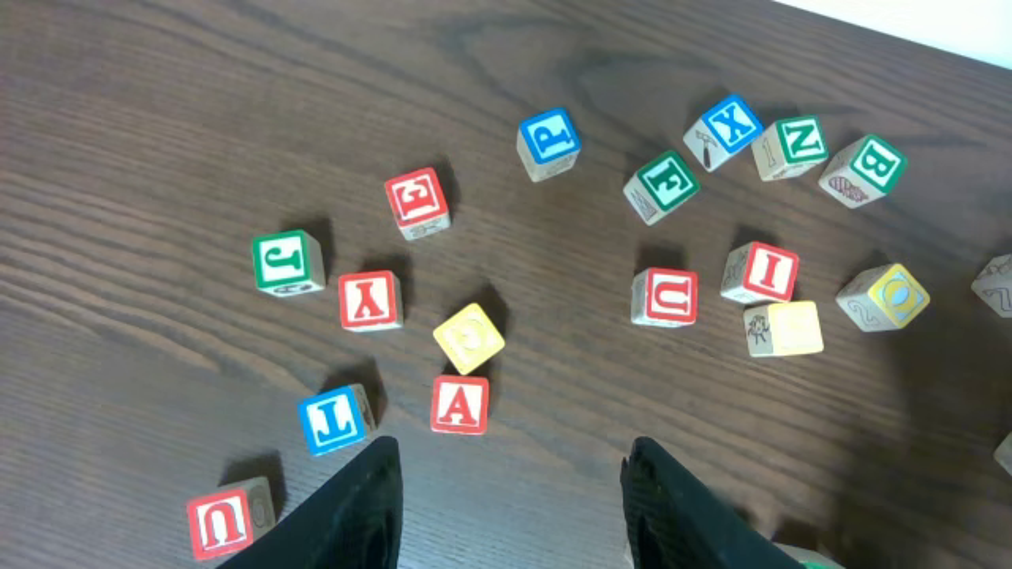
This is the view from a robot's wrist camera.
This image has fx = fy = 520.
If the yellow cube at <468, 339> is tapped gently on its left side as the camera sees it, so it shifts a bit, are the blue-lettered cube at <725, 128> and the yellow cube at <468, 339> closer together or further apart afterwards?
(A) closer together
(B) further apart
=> A
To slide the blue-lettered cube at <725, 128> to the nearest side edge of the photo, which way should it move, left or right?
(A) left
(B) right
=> B
